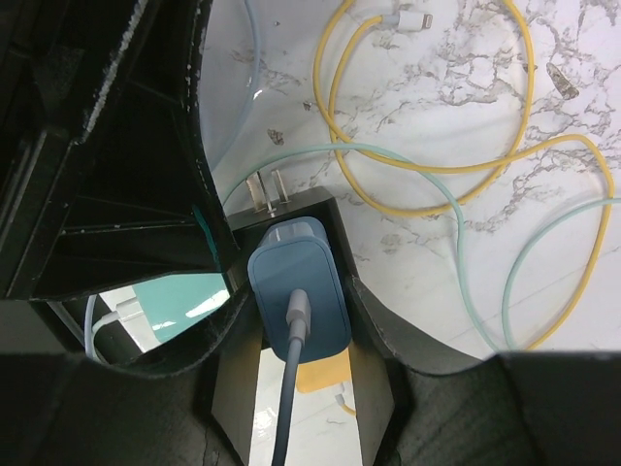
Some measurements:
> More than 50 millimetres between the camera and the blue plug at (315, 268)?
Yes
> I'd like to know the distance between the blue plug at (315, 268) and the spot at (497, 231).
About 160 millimetres
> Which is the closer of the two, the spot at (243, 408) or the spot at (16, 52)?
The spot at (16, 52)
